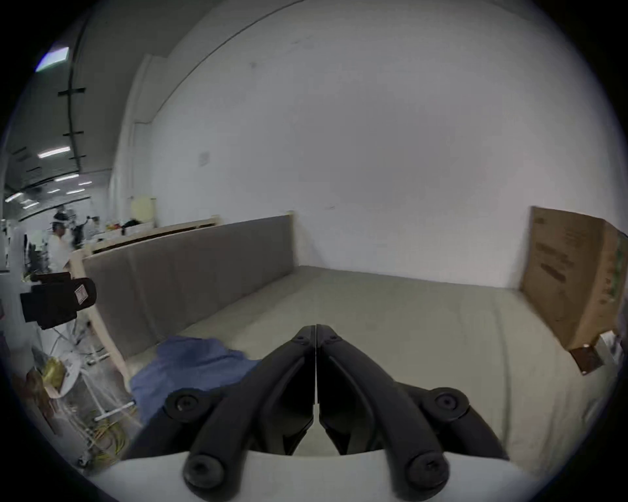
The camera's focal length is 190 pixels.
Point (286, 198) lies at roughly 1.27m from the camera.
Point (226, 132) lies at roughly 1.41m from the camera.
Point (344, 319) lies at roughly 0.65m from the camera.
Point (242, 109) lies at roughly 1.27m from the camera.
